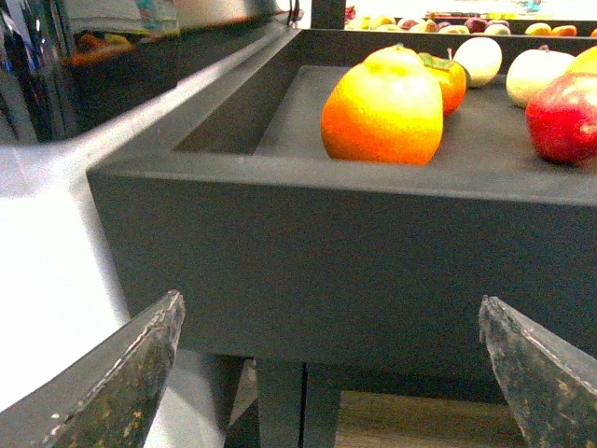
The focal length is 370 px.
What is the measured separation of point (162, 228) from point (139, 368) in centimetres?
9.6

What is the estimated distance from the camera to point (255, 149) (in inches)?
12.97

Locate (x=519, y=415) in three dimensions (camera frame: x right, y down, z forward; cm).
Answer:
(5.0, 4.3, 8.4)

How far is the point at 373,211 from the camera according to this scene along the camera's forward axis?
0.152 metres

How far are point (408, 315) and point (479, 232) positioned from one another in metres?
0.050

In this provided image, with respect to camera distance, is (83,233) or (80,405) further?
(83,233)

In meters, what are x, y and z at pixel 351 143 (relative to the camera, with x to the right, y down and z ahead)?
(0.036, -0.058, 0.253)

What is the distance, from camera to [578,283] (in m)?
0.155

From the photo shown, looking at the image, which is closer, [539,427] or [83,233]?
[539,427]

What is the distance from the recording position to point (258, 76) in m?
0.327

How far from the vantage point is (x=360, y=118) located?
9.56 inches

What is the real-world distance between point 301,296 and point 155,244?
2.81 inches

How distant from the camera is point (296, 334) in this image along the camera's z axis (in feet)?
0.618

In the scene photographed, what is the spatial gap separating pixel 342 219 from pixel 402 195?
0.026 meters

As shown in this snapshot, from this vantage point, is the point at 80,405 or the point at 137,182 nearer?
the point at 80,405

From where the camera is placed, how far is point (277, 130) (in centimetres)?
39.2

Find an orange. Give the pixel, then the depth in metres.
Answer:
[381, 107], 0.237 metres

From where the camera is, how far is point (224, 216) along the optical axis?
159 mm
